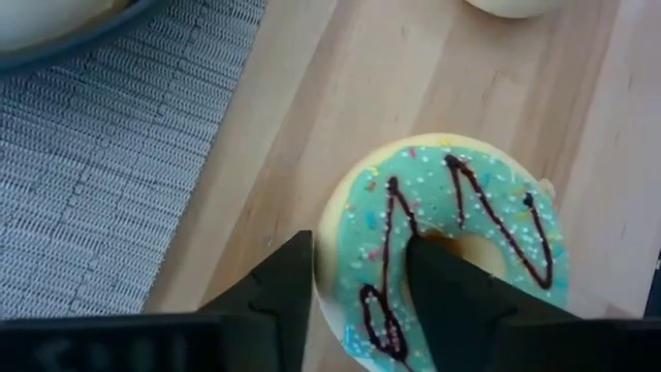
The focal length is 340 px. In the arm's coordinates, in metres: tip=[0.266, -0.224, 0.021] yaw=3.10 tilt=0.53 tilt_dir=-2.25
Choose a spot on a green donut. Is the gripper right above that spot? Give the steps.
Green donut: at (454, 227)
Where the gripper would land: (364, 247)
Error right in the picture ≈ 0.018 m
Error up in the picture ≈ 0.007 m
Picture right, in the arm's axes = (cos(yaw), sin(yaw)) = (cos(3.10), sin(3.10)) = (-0.999, 0.042)
Picture up, in the arm's axes = (-sin(yaw), cos(yaw)) = (-0.042, -0.999)
Move = error right * picture right + error up * picture up = 0.018 * (-0.999, 0.042) + 0.007 * (-0.042, -0.999) = (-0.018, -0.006) m
Goal = tip + move = (0.266, -0.224) + (-0.018, -0.006) = (0.248, -0.230) m
Length of the move = sqrt((-0.018)^2 + (-0.006)^2) = 0.019 m
Lined up (within 0.02 m)? 0.019 < 0.02, so yes
